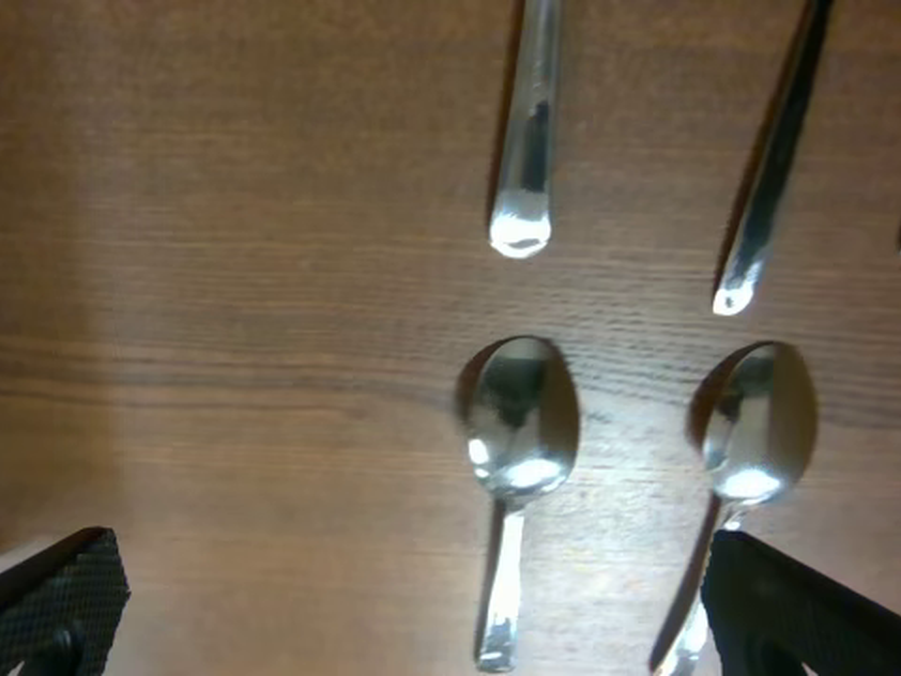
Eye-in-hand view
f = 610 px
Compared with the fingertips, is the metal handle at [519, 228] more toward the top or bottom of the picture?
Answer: top
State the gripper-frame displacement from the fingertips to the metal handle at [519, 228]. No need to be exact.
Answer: 0.04 m to the right, 0.02 m up, 0.13 m forward
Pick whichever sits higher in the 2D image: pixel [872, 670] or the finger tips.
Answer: the finger tips
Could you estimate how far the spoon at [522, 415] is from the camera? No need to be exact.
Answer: approx. 0.23 m
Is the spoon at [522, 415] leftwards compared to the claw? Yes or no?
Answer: no
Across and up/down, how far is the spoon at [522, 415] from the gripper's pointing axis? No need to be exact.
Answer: 0.04 m to the right, 0.05 m down
